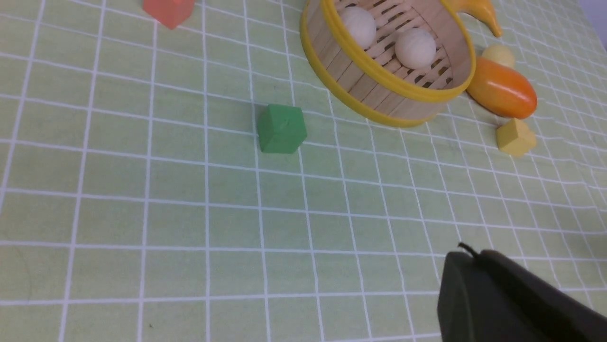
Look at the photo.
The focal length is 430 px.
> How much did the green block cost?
Can't tell from the photo
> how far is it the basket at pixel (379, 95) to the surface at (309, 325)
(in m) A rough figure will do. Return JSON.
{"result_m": 0.27}
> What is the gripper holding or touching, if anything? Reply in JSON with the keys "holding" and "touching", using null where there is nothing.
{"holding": null, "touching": null}
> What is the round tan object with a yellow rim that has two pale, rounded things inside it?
A basket
